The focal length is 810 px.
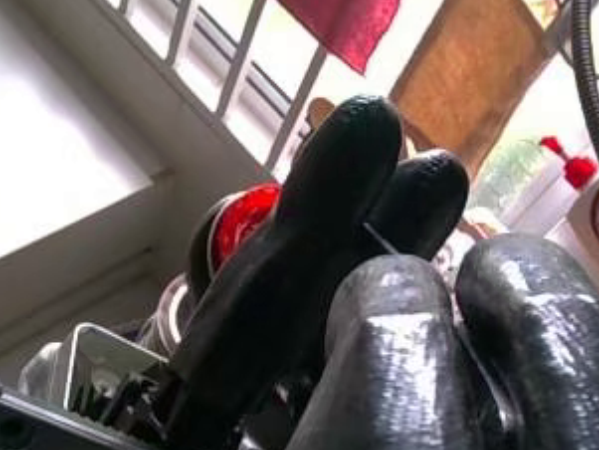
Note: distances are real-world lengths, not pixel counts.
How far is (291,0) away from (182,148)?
338mm

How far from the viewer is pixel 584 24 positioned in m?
0.509

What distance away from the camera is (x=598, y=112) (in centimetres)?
49.2

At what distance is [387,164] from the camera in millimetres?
158

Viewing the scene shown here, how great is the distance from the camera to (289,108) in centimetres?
106.2

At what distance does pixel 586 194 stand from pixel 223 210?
414 millimetres

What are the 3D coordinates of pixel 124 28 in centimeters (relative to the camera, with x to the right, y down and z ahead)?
(-23.7, -26.6, 112.3)

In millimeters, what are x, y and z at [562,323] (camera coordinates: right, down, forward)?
(24, 9, 70)

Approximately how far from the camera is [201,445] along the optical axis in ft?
0.488

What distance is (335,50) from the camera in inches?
34.59

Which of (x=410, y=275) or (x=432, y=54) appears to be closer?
(x=410, y=275)

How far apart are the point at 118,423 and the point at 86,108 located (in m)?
1.103

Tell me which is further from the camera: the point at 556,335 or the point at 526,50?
the point at 526,50

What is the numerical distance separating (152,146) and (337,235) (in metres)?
1.079

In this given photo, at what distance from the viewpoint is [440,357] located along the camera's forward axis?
0.223 ft

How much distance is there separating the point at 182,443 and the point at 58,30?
1195 mm

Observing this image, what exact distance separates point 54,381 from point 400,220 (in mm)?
93

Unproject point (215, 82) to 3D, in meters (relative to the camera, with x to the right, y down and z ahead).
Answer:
(-0.112, -0.191, 1.099)

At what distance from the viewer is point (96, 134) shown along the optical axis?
1.188 meters

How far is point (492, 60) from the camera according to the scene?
2.498 feet

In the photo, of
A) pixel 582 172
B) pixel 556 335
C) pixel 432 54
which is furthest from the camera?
pixel 432 54

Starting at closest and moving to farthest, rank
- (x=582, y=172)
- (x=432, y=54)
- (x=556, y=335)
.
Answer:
(x=556, y=335), (x=582, y=172), (x=432, y=54)
